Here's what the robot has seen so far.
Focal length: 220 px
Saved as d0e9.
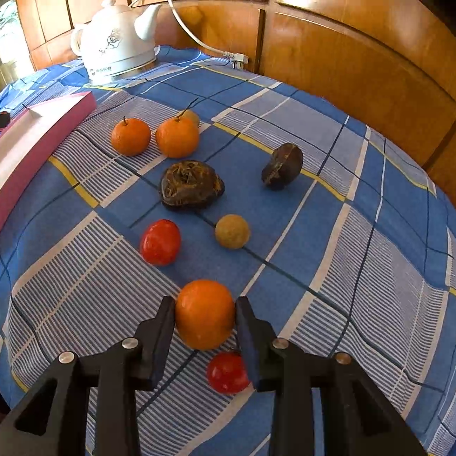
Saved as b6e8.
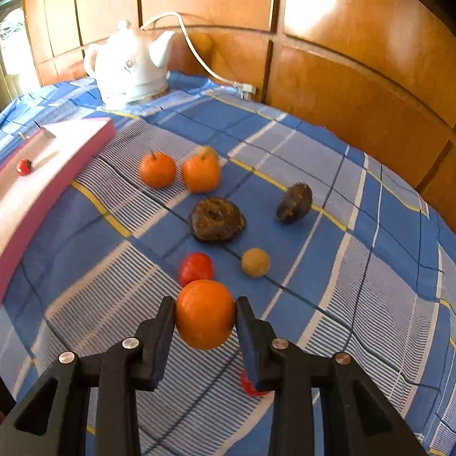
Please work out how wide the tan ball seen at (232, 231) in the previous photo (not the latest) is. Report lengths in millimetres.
Approx. 24 millimetres

